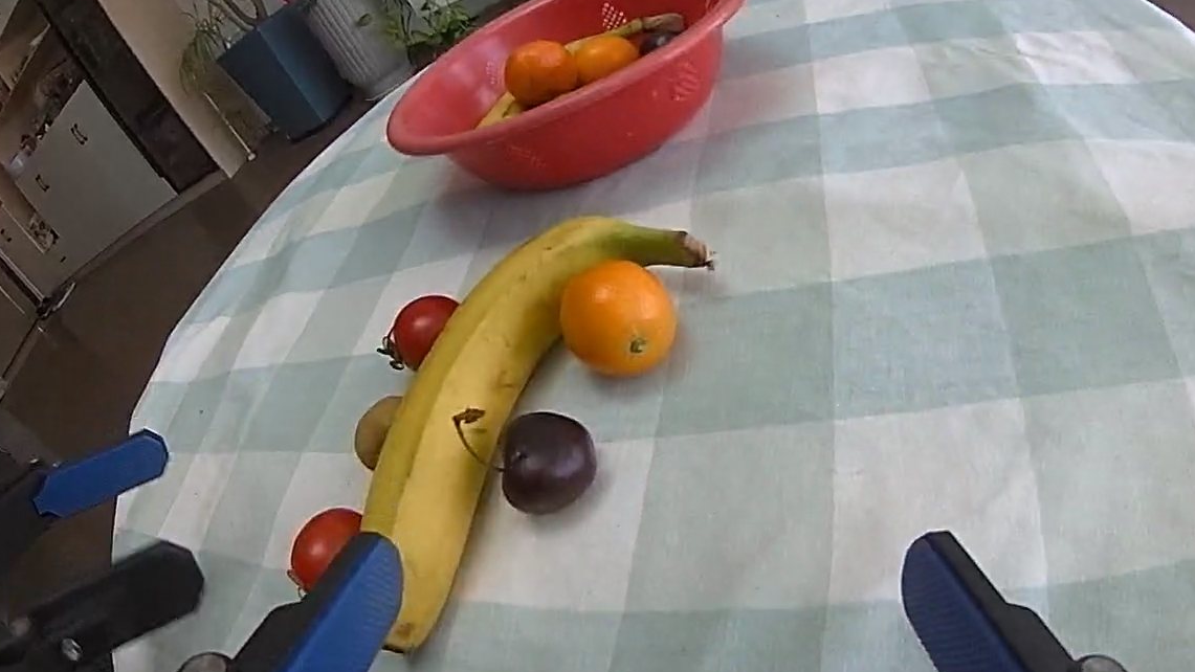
If this photo were rotated 90 degrees clockwise, would the green-and-white checked cloth at 1039,290 end up nearer the bottom or top?
Bottom
Suppose the arm on whichever side of the frame is closer handles the green-and-white checked cloth at 1039,290. Is that the left-side arm?
No
